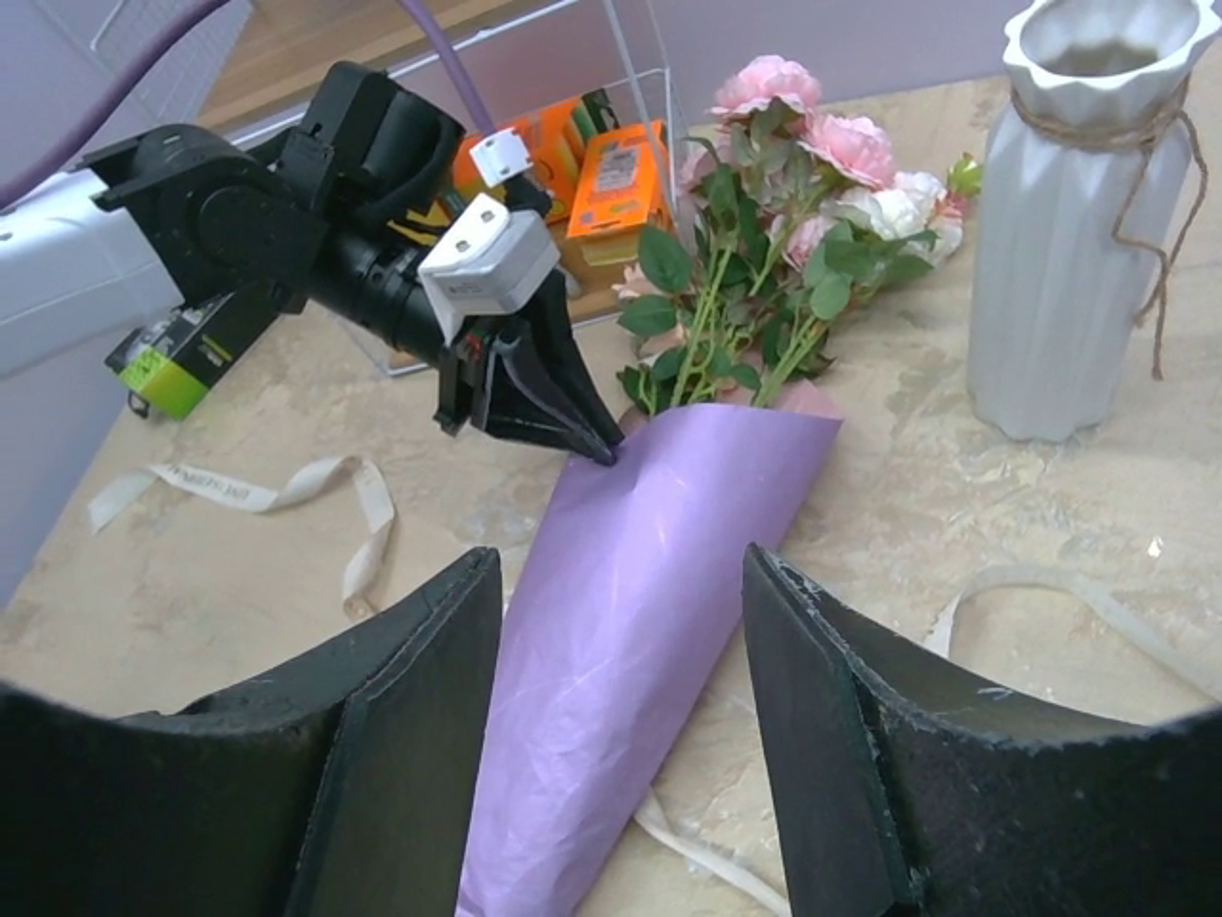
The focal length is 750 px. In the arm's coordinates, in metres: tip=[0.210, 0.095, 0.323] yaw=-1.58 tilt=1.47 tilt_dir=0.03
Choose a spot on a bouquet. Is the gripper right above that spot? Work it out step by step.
Bouquet: pixel (625, 610)
Where the gripper would land: (828, 815)
Offset right in the image ≈ -0.080 m
Offset up in the image ≈ 0.090 m
Image right, in the arm's axes = (cos(yaw), sin(yaw)) = (cos(-1.58), sin(-1.58)) = (-0.009, -1.000)
Image up, in the arm's axes = (-sin(yaw), cos(yaw)) = (1.000, -0.009)
Move = offset right × image right + offset up × image up = -0.080 × (-0.009, -1.000) + 0.090 × (1.000, -0.009) = (0.091, 0.079) m
New position = tip + move = (0.210, 0.095) + (0.091, 0.079) = (0.301, 0.174) m
Distance to move = √(0.091² + 0.079²) = 0.121 m
Lined up (within 0.02 m)? 0.121 ≥ 0.02, so no
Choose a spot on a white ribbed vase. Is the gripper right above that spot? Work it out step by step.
White ribbed vase: pixel (1058, 295)
Where the gripper would land: (828, 815)
Offset right in the image ≈ 0.153 m
Offset up in the image ≈ 0.194 m
Image right, in the arm's axes = (cos(yaw), sin(yaw)) = (cos(-1.58), sin(-1.58)) = (-0.009, -1.000)
Image up, in the arm's axes = (-sin(yaw), cos(yaw)) = (1.000, -0.009)
Move = offset right × image right + offset up × image up = 0.153 × (-0.009, -1.000) + 0.194 × (1.000, -0.009) = (0.193, -0.155) m
New position = tip + move = (0.210, 0.095) + (0.193, -0.155) = (0.403, -0.060) m
Distance to move = √(0.193² + (-0.155)²) = 0.248 m
Lined up (within 0.02 m)? 0.248 ≥ 0.02, so no
